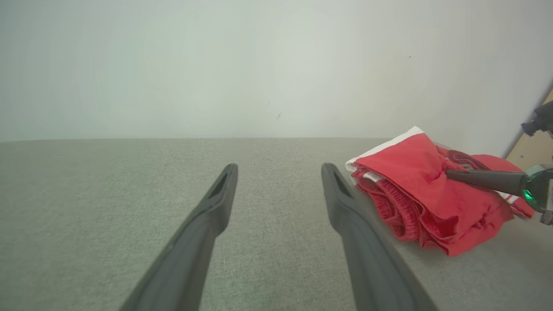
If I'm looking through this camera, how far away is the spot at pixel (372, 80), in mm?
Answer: 609 mm or so.
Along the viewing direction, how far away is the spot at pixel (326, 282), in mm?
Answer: It's roughly 179 mm from the lens.
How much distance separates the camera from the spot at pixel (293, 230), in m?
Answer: 0.219 m, roughly.
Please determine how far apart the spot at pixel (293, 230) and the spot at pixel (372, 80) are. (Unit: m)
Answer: Straight line: 0.567 m.
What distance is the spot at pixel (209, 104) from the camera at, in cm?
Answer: The spot at pixel (209, 104) sits about 51.9 cm away.
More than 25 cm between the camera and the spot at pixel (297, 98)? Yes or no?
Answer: yes
